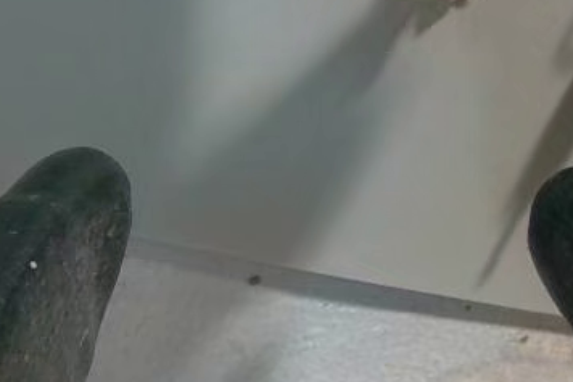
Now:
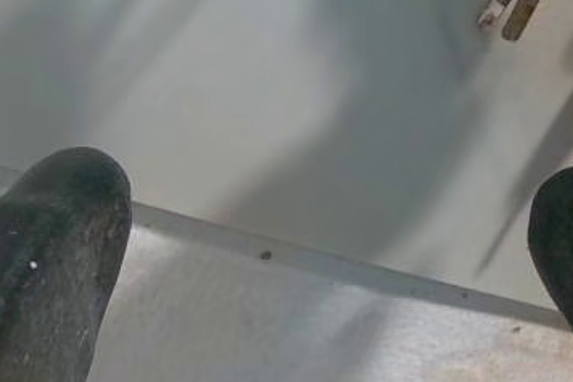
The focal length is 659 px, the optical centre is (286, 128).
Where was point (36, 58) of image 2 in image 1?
out of view
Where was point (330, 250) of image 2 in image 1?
[322, 270]
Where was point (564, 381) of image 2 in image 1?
out of view
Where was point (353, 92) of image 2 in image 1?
[335, 104]
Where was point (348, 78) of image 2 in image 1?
[329, 89]
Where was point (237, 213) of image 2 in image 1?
[220, 238]
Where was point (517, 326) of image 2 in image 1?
[524, 335]
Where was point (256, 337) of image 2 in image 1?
[250, 365]
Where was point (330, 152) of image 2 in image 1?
[315, 168]
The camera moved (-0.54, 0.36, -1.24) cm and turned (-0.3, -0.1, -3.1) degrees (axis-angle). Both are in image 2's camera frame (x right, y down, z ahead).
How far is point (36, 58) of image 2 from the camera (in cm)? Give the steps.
Match in image 1: out of view, so can't triangulate
Estimated depth: about 17.2 cm
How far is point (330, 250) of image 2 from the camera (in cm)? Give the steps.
Match in image 1: (322, 270)
Lens distortion: small
Corrected for the turn = (322, 270) rotated by (0.3, 0.1, 3.1) degrees = (315, 268)
Shift in y = 268 - 250 = 18 px
Pixels from centre = 268 - 128 = 140 px
Depth = (focal length * move down - pixels from centre * move ahead) / shift = (659 * 0.36 - 140 * (-1.24)) / 18 = (237.24 - (-173.6)) / 18 = 410.84 / 18 = 22.8 cm
